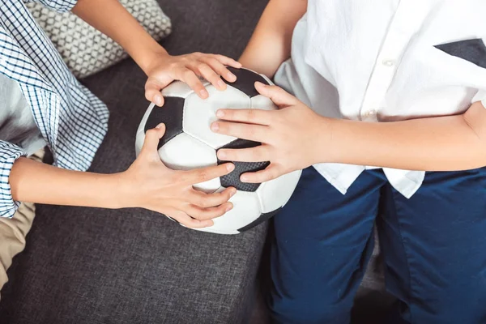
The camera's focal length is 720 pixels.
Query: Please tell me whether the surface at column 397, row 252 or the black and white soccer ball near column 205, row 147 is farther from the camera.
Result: the surface at column 397, row 252
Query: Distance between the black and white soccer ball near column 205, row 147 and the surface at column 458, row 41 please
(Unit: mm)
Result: 349mm
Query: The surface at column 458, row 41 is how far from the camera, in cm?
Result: 91.9cm
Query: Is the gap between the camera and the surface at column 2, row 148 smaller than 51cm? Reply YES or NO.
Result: NO
